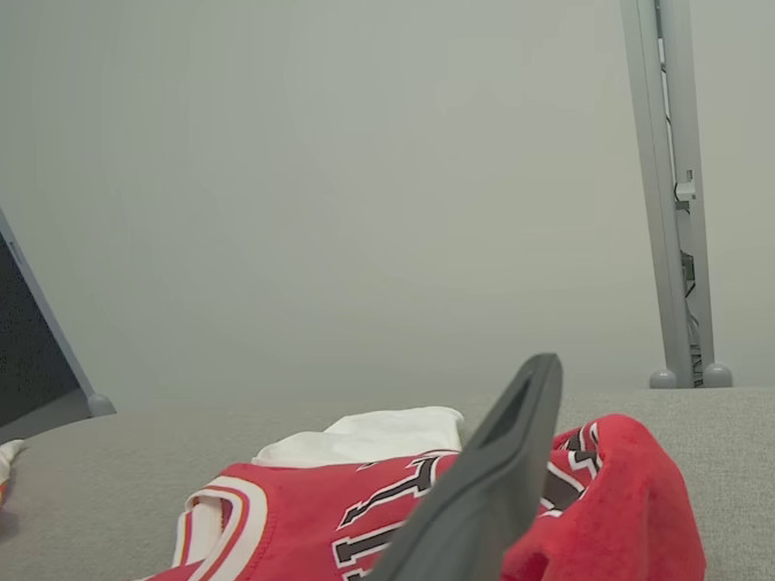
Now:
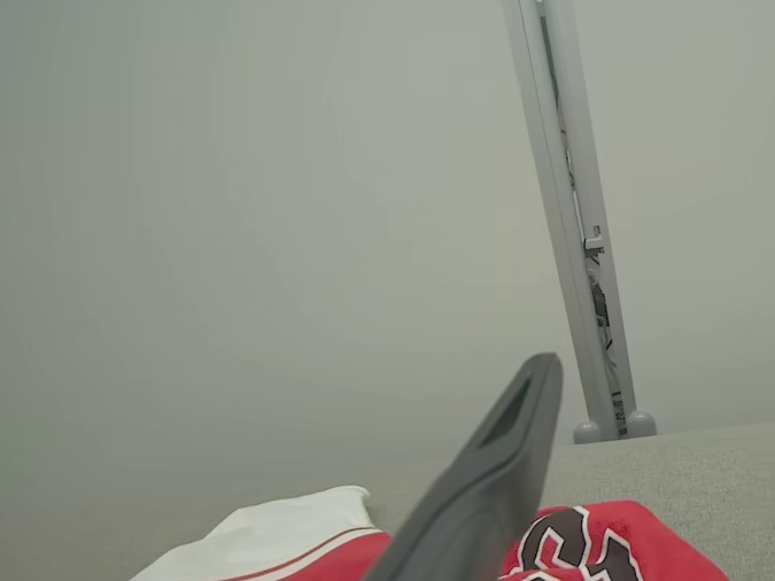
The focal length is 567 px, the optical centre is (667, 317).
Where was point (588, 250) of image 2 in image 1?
[680, 202]
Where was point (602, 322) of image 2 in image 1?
[688, 282]
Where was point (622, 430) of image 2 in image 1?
[698, 380]
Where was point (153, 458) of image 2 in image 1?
[258, 373]
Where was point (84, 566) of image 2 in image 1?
[200, 460]
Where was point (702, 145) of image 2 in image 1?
out of view
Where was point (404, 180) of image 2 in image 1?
[503, 117]
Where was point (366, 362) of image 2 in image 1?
[456, 296]
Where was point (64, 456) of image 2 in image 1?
[180, 364]
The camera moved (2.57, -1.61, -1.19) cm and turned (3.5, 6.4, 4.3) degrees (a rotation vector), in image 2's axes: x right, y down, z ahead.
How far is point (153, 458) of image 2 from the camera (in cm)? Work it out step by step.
In image 1: (258, 373)
Lens distortion: too large to triangulate
Depth ≈ 77.6 cm
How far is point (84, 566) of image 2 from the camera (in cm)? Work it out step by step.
In image 1: (200, 460)
Lens distortion: too large to triangulate
Depth ≈ 38.6 cm
